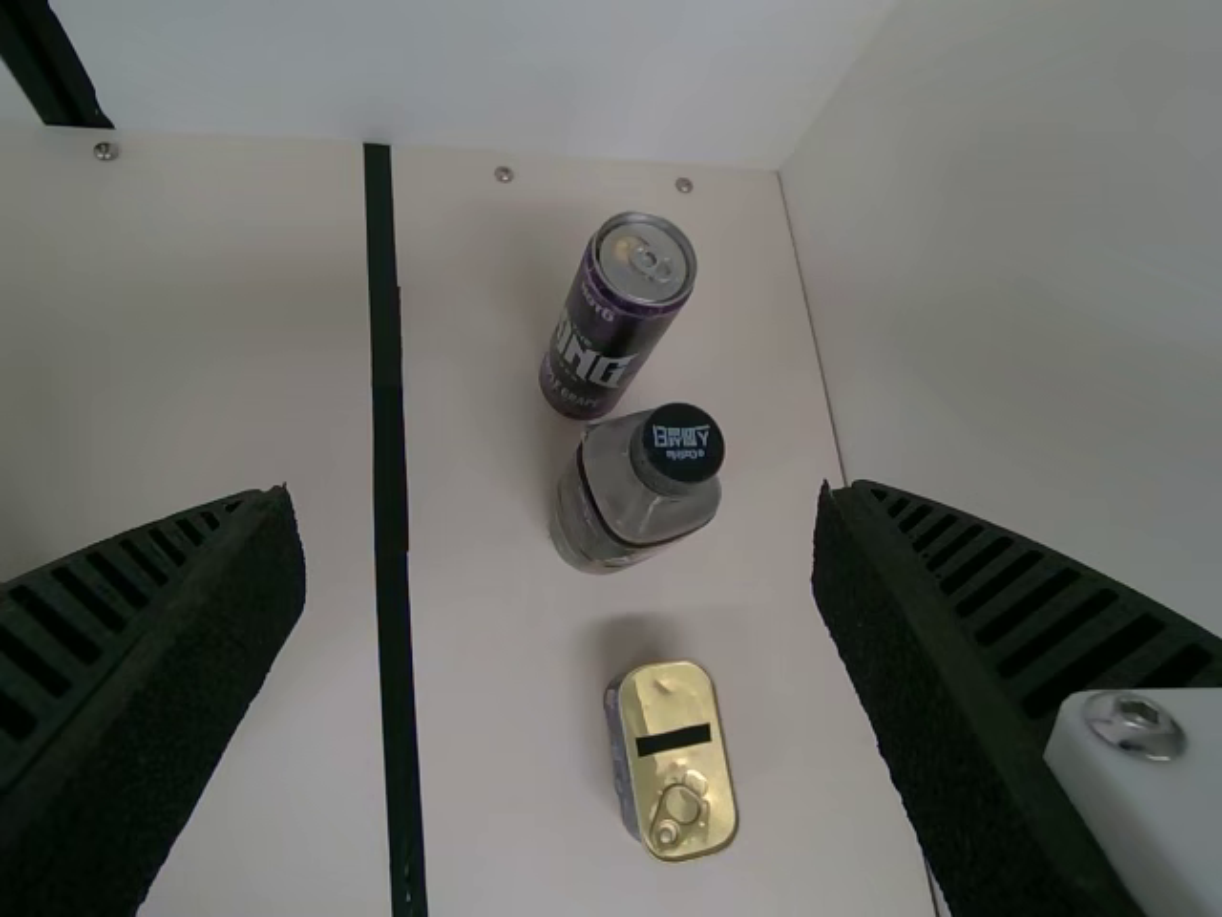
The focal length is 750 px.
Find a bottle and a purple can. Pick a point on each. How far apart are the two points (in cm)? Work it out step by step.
Bottle: at (638, 488), depth ~ 34.2 cm
Purple can: at (634, 277), depth ~ 36.8 cm
Offset across the image ~ 10.2 cm
Depth offset = 36.8 - 34.2 = 2.6 cm
Straight-line distance = sqrt(offset across the image**2 + depth offset**2) = sqrt(10.2**2 + 2.6**2) = 10.5 cm
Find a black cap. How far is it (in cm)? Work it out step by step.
Position in the image: (680, 438)
Edges: (640, 444), (722, 444)
Size in pixels = 722 - 640 = 82 px
Real size ~ 3.8 cm
Distance from the camera = focal length * real size / size in pixels = 750 * 3.8 / 82 = 34.8 cm
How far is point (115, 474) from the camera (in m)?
0.419
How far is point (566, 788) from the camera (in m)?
0.427
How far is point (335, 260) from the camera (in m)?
0.492
